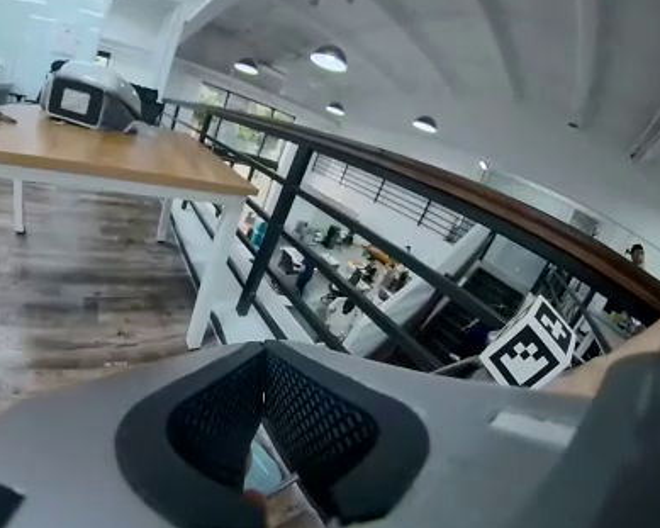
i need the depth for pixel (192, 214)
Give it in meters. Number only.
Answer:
1.88
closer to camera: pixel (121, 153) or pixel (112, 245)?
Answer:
pixel (121, 153)
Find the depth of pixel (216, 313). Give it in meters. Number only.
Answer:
1.16
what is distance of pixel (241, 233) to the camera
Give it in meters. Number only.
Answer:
1.23
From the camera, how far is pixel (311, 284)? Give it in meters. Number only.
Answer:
6.72
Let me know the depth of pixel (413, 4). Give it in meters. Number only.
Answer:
2.61
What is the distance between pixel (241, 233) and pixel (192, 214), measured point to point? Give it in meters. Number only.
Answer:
0.97
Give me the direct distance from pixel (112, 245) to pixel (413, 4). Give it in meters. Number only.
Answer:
4.69
